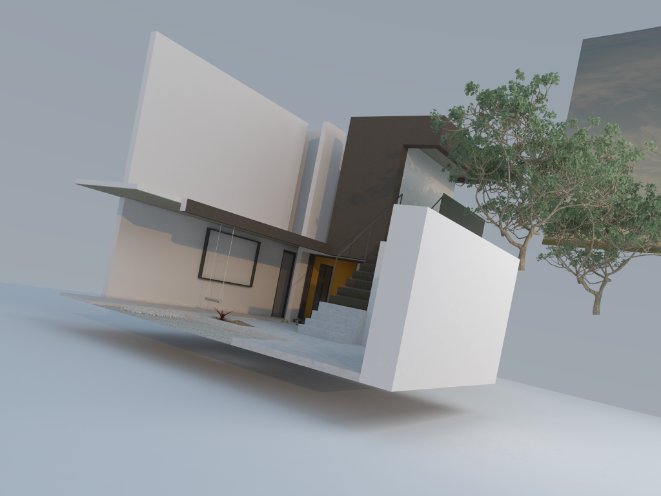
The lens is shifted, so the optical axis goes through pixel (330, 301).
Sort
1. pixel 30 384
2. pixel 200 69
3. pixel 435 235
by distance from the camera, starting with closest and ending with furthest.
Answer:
1. pixel 30 384
2. pixel 435 235
3. pixel 200 69

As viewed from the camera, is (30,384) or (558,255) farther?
(558,255)

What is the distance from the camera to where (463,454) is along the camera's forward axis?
731cm

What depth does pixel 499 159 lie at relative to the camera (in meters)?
12.6

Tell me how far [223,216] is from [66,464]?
321 inches

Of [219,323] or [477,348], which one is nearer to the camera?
[477,348]

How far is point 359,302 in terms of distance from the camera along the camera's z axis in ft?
40.8

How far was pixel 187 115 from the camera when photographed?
520 inches

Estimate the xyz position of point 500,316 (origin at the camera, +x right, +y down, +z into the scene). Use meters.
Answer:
(3.06, 0.27, 10.24)

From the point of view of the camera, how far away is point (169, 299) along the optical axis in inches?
539

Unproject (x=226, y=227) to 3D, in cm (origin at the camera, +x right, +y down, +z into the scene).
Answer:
(-270, -193, 1483)

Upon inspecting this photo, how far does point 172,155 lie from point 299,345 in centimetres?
627

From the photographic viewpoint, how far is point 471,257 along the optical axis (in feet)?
28.2

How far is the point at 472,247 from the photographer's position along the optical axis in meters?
8.58

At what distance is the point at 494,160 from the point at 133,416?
1069 centimetres

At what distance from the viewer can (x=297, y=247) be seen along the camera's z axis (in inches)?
682

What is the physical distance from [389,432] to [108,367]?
4234mm

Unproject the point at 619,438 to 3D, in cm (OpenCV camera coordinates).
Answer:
(568, 268, 1120)

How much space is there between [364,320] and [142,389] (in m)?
5.62

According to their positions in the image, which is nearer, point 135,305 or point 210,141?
point 135,305

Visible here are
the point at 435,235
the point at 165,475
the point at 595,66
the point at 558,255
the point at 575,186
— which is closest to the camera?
the point at 165,475

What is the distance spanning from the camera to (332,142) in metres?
16.6

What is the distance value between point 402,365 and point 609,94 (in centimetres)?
2122
